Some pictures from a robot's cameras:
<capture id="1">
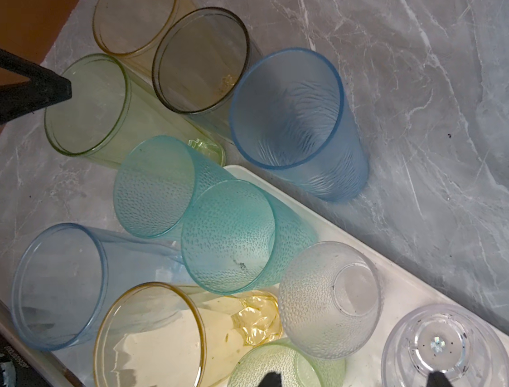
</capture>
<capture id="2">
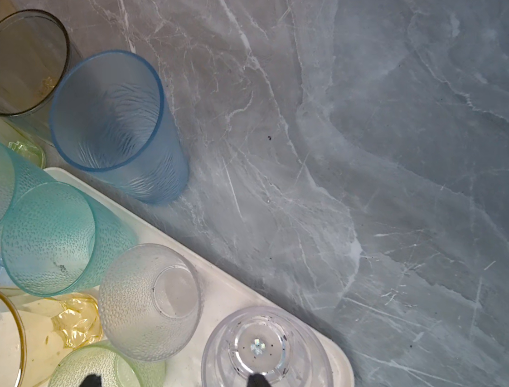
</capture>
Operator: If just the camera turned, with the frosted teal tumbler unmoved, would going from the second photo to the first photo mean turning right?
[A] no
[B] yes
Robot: A
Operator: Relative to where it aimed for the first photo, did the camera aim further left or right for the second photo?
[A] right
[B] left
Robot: A
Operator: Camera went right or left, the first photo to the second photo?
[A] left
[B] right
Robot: B
